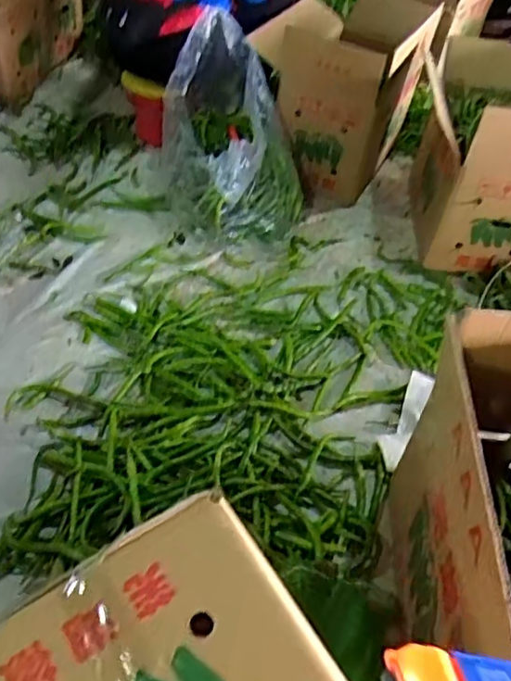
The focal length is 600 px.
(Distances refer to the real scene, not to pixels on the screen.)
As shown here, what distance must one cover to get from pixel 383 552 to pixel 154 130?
1580 mm

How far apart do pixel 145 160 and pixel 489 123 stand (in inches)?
42.29

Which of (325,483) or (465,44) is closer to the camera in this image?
(325,483)

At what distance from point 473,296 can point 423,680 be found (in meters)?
1.490

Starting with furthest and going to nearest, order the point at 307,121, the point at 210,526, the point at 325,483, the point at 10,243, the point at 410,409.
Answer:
1. the point at 307,121
2. the point at 10,243
3. the point at 410,409
4. the point at 325,483
5. the point at 210,526

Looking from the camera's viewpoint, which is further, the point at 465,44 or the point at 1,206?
the point at 465,44

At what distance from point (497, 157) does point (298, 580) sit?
1.157 m

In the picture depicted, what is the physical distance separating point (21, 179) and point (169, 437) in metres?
1.069

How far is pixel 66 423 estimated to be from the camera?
1.293 m

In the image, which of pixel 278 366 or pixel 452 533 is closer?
pixel 452 533

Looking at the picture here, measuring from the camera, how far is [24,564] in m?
1.084

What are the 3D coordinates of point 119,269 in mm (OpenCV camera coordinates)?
(-370, -194, 1623)

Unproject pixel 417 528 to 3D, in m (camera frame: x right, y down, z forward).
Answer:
(0.276, 0.321, 1.040)

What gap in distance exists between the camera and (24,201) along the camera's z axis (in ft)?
5.828

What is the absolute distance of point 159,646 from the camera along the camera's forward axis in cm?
53.2

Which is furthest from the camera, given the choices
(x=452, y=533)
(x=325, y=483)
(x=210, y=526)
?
(x=325, y=483)

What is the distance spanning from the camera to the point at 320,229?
6.123 feet

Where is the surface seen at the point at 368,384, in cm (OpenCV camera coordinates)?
(27.1, 10.6, 144.8)

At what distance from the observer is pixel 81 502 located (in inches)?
44.98

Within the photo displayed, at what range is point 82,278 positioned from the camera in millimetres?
1613

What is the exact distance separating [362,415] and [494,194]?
737 millimetres

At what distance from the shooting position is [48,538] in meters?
1.117

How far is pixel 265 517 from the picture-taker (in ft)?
3.812
